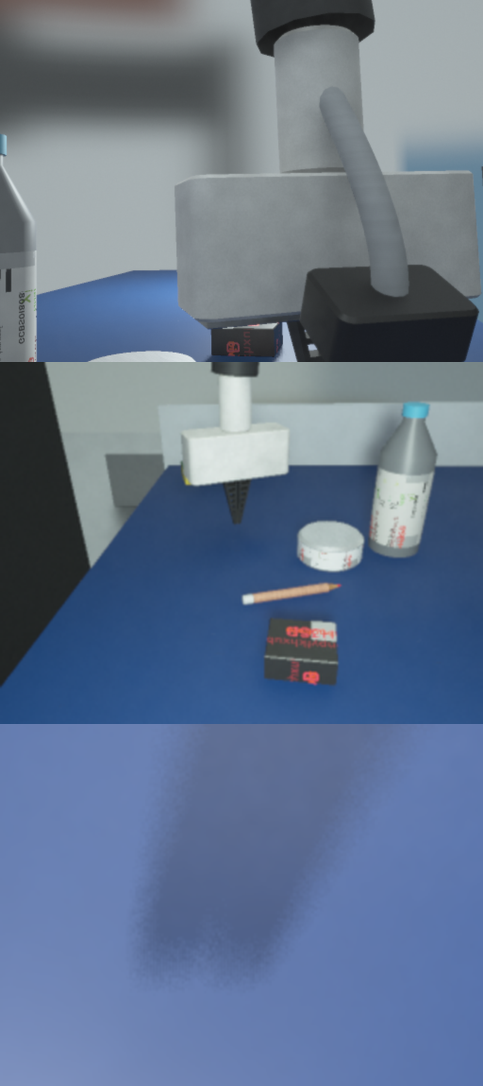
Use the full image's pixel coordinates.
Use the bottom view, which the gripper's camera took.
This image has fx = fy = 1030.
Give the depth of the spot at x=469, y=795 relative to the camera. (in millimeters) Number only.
85
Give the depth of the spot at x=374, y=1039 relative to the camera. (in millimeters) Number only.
97
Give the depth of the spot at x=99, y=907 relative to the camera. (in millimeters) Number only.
90
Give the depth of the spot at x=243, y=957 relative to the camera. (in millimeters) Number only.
93
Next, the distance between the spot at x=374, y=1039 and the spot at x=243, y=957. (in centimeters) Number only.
1.5
